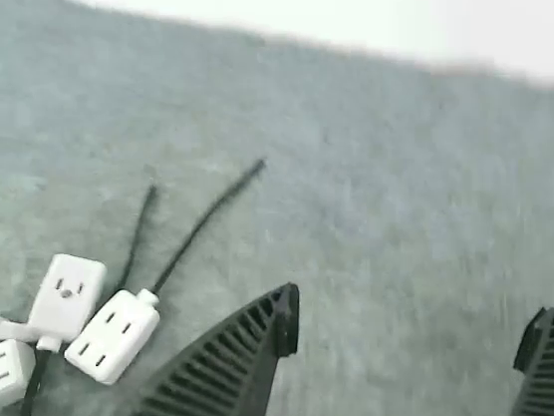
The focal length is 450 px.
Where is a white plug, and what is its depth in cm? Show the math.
Pixel: (72, 284)
Edges: (44, 348), (83, 259)
Size in pixels = sqrt((83 - 44)^2 + (348 - 259)^2) = 97 px
Physical size: about 5.7 cm
Distance from the camera = focal length * physical size / size in pixels = 450 * 5.7 / 97 = 26.4 cm
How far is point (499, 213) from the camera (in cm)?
36.5
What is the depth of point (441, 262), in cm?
33.7
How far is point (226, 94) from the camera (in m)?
0.418
